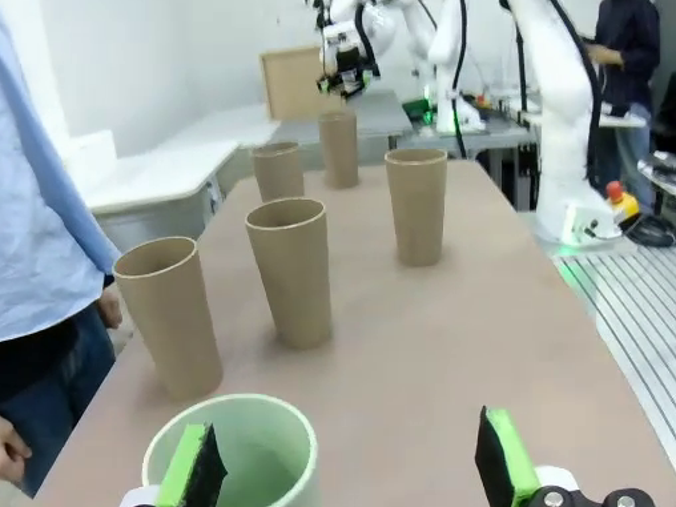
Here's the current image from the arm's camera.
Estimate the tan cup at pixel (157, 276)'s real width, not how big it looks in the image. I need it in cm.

7.5 cm.

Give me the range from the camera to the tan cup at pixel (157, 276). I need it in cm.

42.2 cm.

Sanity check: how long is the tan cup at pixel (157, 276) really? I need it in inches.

6.7 in.

